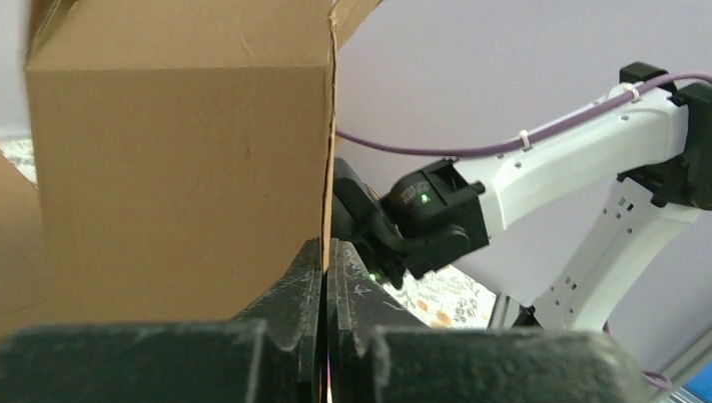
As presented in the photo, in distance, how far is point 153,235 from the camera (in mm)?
187

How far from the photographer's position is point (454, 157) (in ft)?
1.28

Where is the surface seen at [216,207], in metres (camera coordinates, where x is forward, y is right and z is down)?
(0.179, -0.059, 0.002)

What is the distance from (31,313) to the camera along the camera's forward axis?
1.168 feet

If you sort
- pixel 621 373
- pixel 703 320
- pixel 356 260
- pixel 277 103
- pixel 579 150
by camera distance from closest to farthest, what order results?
pixel 621 373, pixel 356 260, pixel 277 103, pixel 579 150, pixel 703 320

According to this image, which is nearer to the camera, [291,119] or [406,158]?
[291,119]

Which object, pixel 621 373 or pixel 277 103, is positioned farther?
pixel 277 103

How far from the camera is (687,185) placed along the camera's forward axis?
0.38 meters

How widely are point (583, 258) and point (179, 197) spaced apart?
0.44m

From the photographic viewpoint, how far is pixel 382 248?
35.7cm

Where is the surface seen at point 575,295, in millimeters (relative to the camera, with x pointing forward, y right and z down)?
(480, 239, 103)

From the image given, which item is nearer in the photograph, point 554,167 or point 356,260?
point 356,260

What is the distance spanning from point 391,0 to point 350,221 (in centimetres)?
63.8

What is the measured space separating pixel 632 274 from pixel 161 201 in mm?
463

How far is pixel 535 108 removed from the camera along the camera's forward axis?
778mm

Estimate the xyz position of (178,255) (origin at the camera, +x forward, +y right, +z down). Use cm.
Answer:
(18.8, -7.9, 2.4)

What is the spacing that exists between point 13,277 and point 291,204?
0.38 m

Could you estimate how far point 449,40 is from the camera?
0.81 meters

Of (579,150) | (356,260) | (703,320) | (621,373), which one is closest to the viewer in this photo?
(621,373)

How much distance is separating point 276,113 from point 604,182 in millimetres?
761

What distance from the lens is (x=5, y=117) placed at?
23.29 inches

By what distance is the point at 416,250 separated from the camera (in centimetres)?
34.5

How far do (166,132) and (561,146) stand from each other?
314mm
